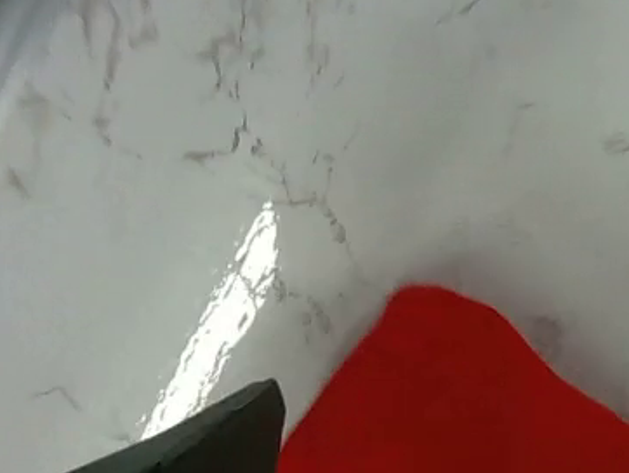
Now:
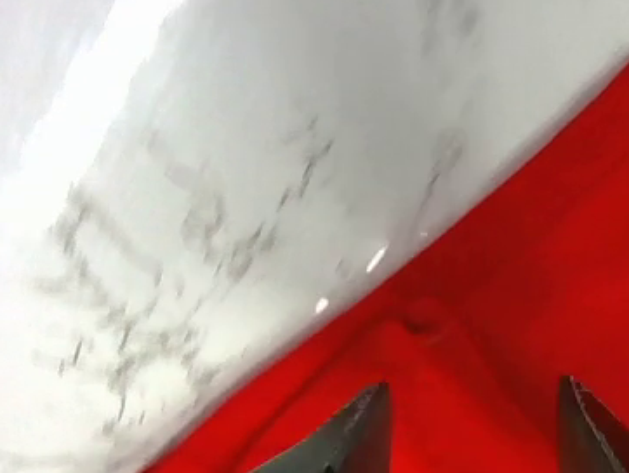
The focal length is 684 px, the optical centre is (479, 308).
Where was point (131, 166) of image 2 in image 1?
[159, 420]
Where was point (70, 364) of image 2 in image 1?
out of view
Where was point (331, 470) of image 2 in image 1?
on the gripper
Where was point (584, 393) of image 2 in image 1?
on the gripper
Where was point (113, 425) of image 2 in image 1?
out of view
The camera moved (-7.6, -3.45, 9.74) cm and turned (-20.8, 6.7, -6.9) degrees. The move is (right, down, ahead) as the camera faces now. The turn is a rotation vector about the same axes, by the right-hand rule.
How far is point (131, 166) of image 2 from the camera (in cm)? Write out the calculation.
Same point in image 1: (159, 420)
Lens distortion: small
With the camera's turn undone = (159, 420) rotated by (20.8, -6.7, 6.9) degrees = (51, 120)
Disparity in x = 51 - 131 = -80 px
Pixels from centre = 51 - 479 = -428 px
Depth = (focal length * move right - pixels from centre * move ahead) / disparity = (684 * (-7.6) - (-428) * 9.74) / (-80) = (-5198.4 - (-4168.72)) / (-80) = -1029.68 / (-80) = 12.9 cm
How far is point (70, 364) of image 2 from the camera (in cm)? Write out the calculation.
Same point in image 1: out of view, so can't triangulate
Estimated depth ~ 15.0 cm
